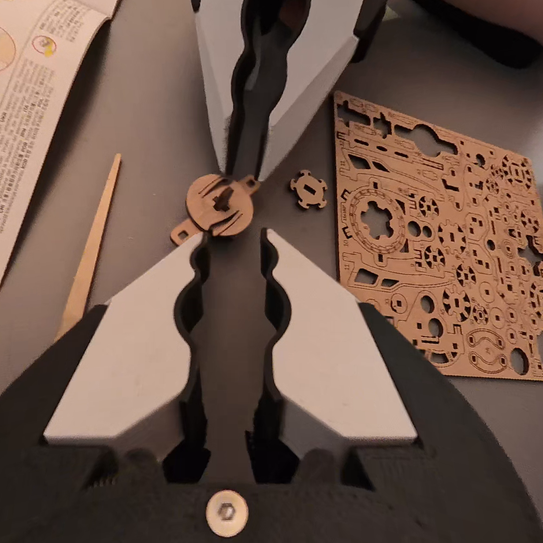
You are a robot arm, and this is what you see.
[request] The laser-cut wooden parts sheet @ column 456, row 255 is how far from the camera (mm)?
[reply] 233 mm
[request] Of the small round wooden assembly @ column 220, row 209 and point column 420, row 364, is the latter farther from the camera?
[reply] no
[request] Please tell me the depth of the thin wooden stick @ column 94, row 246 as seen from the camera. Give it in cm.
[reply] 13.9 cm
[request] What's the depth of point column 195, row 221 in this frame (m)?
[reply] 0.151 m
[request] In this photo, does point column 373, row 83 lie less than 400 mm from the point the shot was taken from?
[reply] yes
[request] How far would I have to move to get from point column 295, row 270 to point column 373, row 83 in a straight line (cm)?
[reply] 19.3 cm
